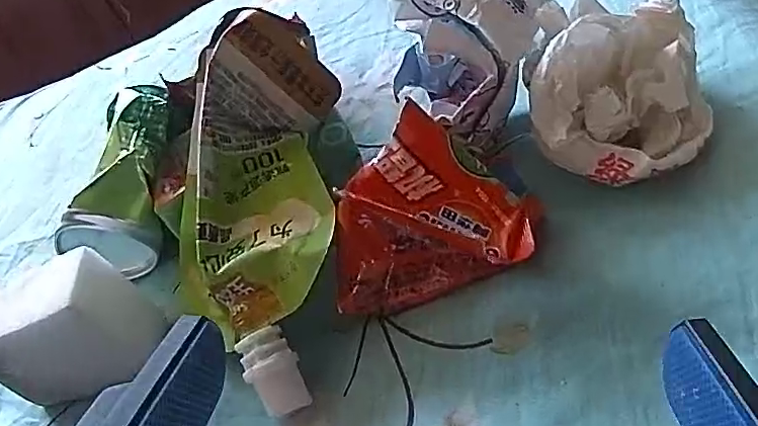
To reach the white bag at (619, 112), does the red packet need to go left or right, judging by the image?
Right.
Vertically in the image, from the red packet to the white bag at (619, 112): up or down?
Up.
Quick one: the red packet narrower than 9 cm? (Y/N)
Y.
